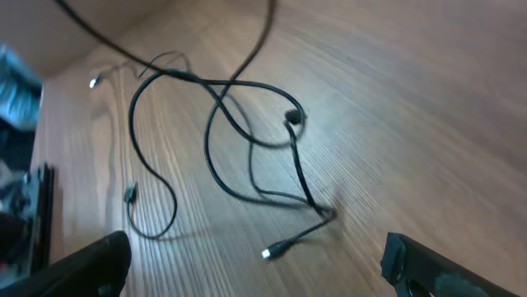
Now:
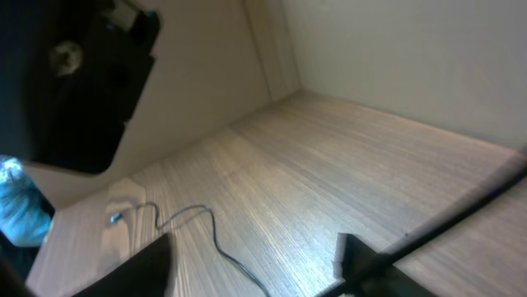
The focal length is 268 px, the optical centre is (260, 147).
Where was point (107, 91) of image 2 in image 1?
moved
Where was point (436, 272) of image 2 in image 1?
[368, 84]
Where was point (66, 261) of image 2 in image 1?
[63, 116]
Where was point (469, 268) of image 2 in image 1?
[394, 78]
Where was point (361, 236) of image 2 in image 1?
[313, 66]
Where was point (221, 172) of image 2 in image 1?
[193, 29]
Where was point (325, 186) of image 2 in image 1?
[289, 29]
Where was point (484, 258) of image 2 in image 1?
[409, 70]
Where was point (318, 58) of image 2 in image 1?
out of view
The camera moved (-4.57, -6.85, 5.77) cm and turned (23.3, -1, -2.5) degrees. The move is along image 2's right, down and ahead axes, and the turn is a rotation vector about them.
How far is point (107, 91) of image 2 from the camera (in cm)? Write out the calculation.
Same point in image 1: it moved, so can't triangulate
Estimated depth ≈ 9.5 cm
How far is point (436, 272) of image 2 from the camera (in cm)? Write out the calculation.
Same point in image 1: (368, 84)
Lens distortion: small
With the camera's turn undone = (368, 84) rotated by (-23.3, 1, 2.5) degrees = (373, 199)
Parallax in y = 199 − 272 = -73 px
Pixels from centre = 199 − 147 = 52 px
Depth = (focal length × move down − pixels from centre × move ahead) ÷ parallax = (268 × (-6.85) − 52 × 5.77) ÷ (-73) = (-1835.8 − 300.04) ÷ (-73) = -2135.84 ÷ (-73) = 29.3 cm
